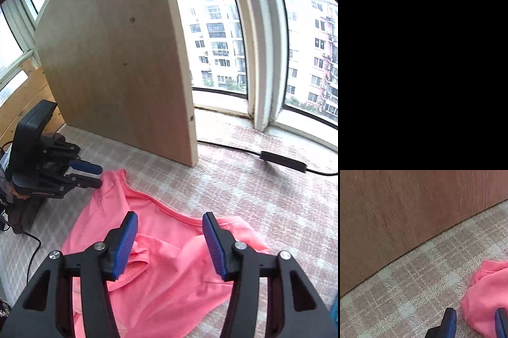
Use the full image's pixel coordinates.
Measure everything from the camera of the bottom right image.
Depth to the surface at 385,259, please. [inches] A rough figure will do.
6 inches.
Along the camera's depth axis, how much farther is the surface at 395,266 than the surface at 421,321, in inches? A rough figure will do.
1 inch.
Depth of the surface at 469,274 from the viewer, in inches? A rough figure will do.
6 inches.
